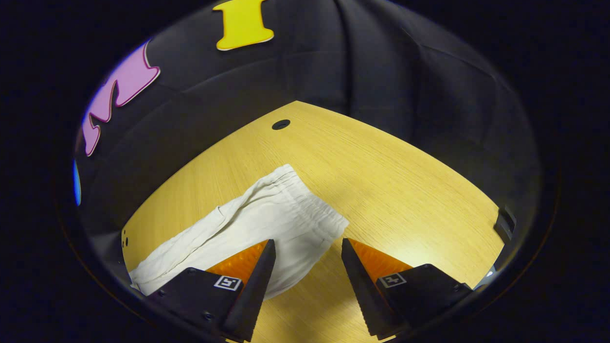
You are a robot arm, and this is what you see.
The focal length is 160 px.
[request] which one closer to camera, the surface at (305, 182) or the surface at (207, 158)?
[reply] the surface at (305, 182)
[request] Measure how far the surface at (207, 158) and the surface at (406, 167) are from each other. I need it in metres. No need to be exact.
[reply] 0.46 metres
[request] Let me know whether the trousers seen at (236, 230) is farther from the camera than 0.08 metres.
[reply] yes
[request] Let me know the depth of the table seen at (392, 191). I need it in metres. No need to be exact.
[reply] 0.18 metres
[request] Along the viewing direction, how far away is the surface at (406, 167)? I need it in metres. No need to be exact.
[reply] 0.20 metres
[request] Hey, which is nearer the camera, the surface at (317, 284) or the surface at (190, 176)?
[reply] the surface at (317, 284)
